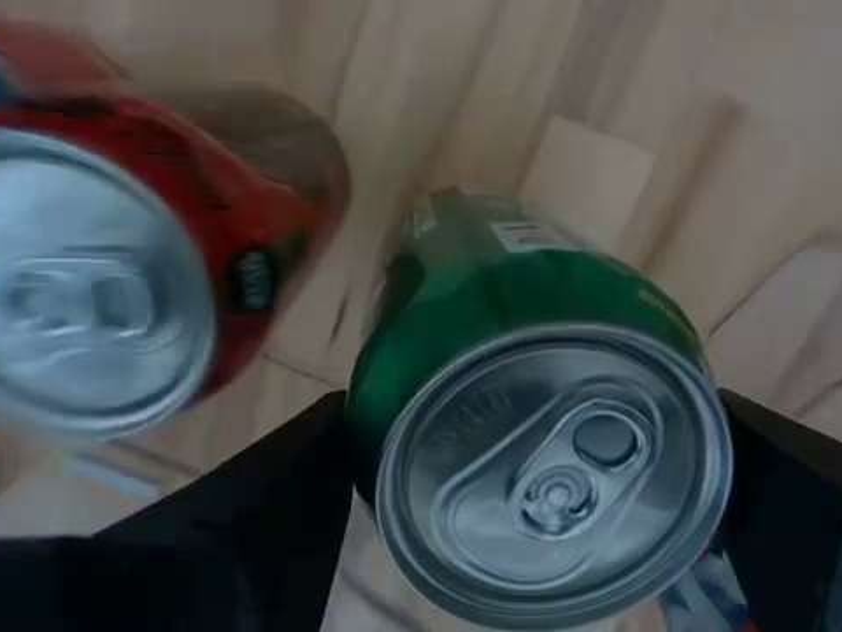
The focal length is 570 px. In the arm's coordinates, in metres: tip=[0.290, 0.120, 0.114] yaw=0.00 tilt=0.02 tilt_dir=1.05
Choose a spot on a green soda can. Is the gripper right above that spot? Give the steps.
Green soda can: at (535, 439)
Spot straight below the gripper: (512, 420)
Offset right in the image ≈ 0.001 m
Offset up in the image ≈ 0.009 m (measured parallel to the ground, though from here the point appears below the landing spot)
Image right, in the arm's axes = (cos(yaw), sin(yaw)) = (cos(0.00), sin(0.00)) = (1.000, 0.000)
Image up, in the arm's axes = (-sin(yaw), cos(yaw)) = (0.000, 1.000)
Move = offset right · image right + offset up · image up = 0.001 · (1.000, 0.000) + 0.009 · (0.000, 1.000) = (0.001, 0.009) m
Goal = tip + move = (0.290, 0.120) + (0.001, 0.009) = (0.291, 0.129) m
Distance to move = √(0.001² + 0.009²) = 0.009 m
Lined up (within 0.02 m)? 0.009 < 0.02, so yes
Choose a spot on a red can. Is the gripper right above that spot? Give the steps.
Red can: at (88, 262)
Spot straight below the gripper: (512, 420)
Offset right in the image ≈ -0.072 m
Offset up in the image ≈ 0.033 m
Image right, in the arm's axes = (cos(yaw), sin(yaw)) = (cos(0.00), sin(0.00)) = (1.000, 0.000)
Image up, in the arm's axes = (-sin(yaw), cos(yaw)) = (0.000, 1.000)
Move = offset right · image right + offset up · image up = -0.072 · (1.000, 0.000) + 0.033 · (0.000, 1.000) = (-0.072, 0.033) m
Goal = tip + move = (0.290, 0.120) + (-0.072, 0.033) = (0.218, 0.153) m
Distance to move = √((-0.072)² + 0.033²) = 0.079 m
Lined up (within 0.02 m)? 0.079 ≥ 0.02, so no
